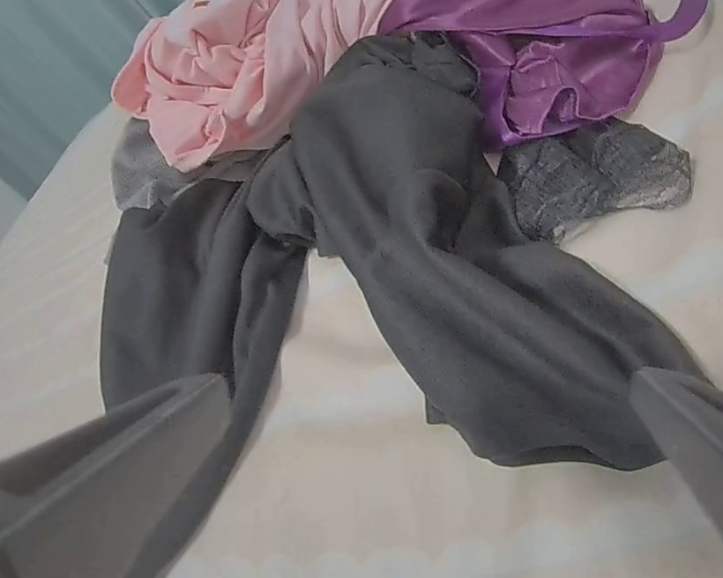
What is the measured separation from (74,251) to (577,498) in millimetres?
667

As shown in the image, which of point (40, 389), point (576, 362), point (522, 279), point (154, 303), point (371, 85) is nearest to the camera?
point (576, 362)

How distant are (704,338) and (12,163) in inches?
115.46

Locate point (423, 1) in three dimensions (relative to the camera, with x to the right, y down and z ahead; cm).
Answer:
(3.8, -18.2, 25.1)

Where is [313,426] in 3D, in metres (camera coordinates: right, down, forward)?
(-0.023, 0.065, 0.219)

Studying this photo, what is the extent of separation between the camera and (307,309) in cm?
26.3

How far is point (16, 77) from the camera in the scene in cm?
165.3

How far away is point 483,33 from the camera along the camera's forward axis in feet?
0.771

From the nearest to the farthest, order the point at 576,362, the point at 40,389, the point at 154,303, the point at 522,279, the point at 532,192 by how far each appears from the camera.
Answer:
the point at 576,362 < the point at 522,279 < the point at 532,192 < the point at 154,303 < the point at 40,389

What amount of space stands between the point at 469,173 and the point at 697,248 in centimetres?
10.3

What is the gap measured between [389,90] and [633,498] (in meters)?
0.207

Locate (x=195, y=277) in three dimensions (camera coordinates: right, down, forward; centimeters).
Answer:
(-11.0, -0.4, 30.2)

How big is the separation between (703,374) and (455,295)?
9.2cm

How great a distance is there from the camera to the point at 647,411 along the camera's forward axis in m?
0.089

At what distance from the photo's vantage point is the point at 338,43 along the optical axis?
288 mm

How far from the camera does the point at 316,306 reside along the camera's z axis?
0.260 m

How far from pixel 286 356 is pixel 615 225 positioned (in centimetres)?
17.7

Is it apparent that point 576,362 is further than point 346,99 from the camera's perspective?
No

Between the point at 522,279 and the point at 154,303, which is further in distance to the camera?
the point at 154,303

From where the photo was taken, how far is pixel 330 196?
0.236 m

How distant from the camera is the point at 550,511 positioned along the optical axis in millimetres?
143

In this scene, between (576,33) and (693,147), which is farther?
(576,33)

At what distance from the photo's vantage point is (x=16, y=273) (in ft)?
2.532
